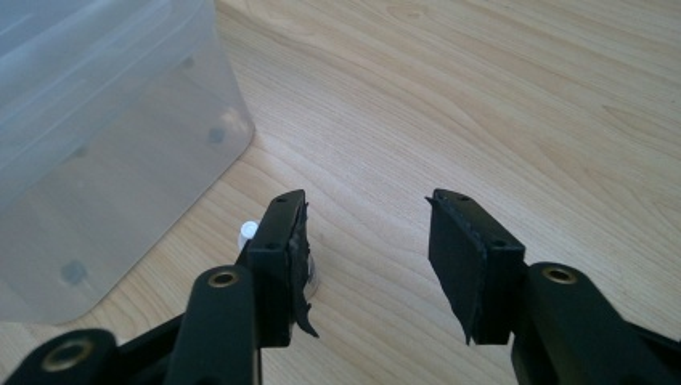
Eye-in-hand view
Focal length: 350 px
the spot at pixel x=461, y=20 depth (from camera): 28.3 centimetres.
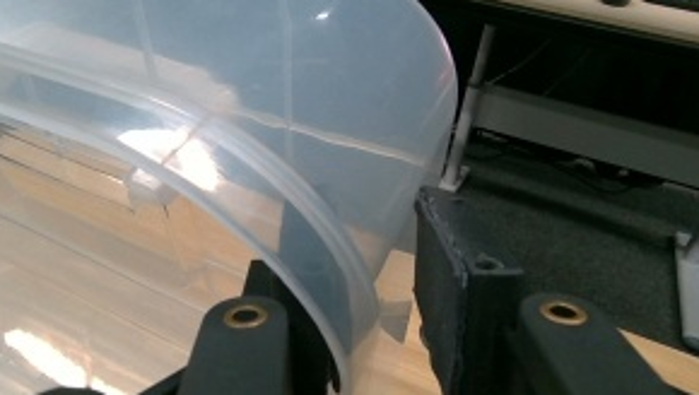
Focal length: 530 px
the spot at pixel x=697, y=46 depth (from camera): 92.0 centimetres.
